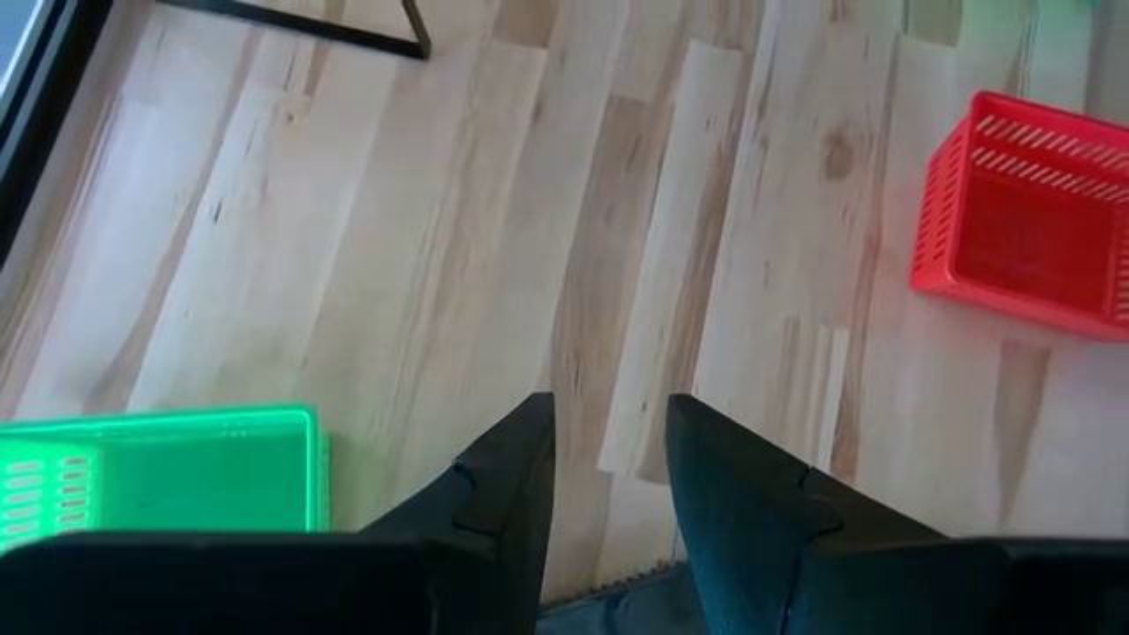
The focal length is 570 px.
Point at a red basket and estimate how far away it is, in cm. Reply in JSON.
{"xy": [1020, 253], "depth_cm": 34.8}
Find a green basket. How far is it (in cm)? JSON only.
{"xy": [214, 470], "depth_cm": 31.4}
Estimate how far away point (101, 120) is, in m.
0.345
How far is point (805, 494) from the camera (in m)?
0.067
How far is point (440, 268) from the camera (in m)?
0.337
